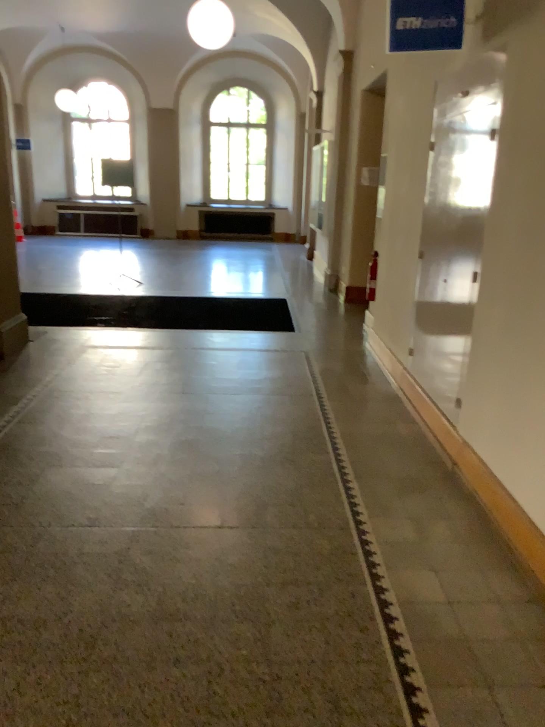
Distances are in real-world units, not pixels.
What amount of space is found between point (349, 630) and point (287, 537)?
2.03 feet

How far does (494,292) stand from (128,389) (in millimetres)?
2747

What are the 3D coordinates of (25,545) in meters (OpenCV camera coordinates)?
(-1.05, 0.81, 2.57)

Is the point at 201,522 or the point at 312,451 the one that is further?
the point at 312,451

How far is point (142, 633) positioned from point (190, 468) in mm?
1269

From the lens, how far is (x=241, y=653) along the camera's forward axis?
6.68 ft

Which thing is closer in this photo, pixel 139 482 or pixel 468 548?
pixel 468 548

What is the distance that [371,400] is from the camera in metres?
4.46

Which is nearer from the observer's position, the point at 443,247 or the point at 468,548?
the point at 468,548

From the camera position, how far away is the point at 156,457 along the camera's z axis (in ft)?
11.3

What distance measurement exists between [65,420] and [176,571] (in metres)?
1.81

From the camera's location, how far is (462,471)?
3.18 meters

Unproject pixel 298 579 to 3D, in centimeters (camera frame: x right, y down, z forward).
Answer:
(11, 90, 241)

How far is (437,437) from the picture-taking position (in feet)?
11.8

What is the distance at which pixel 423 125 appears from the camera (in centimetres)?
414

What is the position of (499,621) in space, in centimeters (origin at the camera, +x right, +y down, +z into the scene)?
(84, 98, 221)

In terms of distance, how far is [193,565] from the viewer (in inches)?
98.0

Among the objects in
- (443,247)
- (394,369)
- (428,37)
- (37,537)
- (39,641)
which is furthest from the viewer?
(394,369)

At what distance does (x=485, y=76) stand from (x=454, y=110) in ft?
1.25

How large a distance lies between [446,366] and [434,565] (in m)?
1.32

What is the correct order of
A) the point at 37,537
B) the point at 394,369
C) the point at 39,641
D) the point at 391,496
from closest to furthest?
the point at 39,641 → the point at 37,537 → the point at 391,496 → the point at 394,369

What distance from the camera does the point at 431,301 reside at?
380cm

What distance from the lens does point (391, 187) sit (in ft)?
15.3
